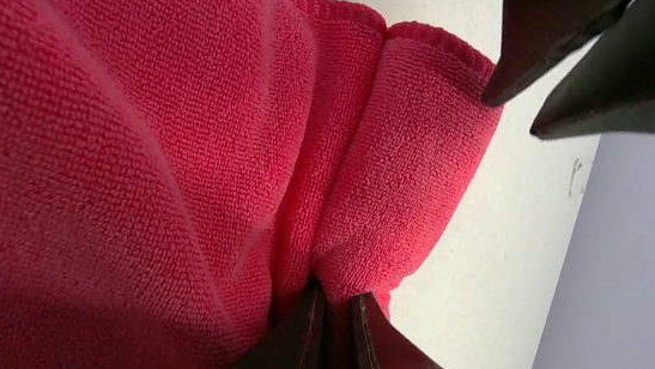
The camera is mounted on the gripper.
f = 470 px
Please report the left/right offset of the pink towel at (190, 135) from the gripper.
left: 1.2 in

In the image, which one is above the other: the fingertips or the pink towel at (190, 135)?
the pink towel at (190, 135)

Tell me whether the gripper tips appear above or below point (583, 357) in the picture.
above

